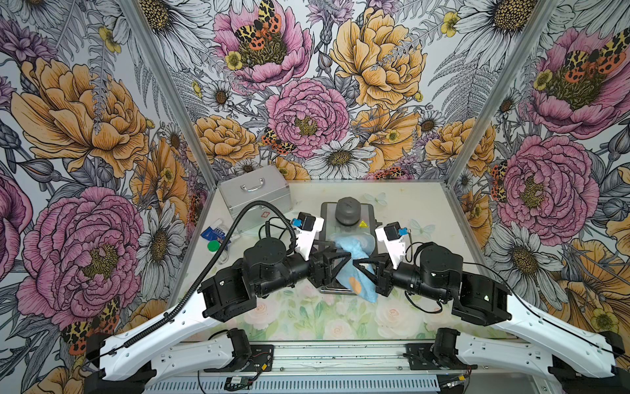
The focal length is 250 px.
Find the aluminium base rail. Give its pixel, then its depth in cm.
(321, 358), 76.9 cm
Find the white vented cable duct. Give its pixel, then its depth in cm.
(212, 384), 71.4 cm
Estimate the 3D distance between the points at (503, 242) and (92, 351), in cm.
117.2
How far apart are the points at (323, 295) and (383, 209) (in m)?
0.484
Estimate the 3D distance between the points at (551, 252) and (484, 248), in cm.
30.0
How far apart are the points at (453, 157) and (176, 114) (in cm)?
120.2
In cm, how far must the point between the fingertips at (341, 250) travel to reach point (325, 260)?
9.2
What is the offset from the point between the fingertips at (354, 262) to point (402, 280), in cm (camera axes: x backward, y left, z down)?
8.5, -8.7, 1.7
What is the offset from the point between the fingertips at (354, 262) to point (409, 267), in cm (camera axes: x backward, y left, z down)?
7.7, -10.5, -0.7
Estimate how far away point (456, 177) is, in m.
1.228
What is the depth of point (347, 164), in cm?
120.1
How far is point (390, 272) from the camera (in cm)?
51.0
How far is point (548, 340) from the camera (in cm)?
41.8
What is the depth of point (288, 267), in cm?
49.6
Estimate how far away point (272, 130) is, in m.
1.058
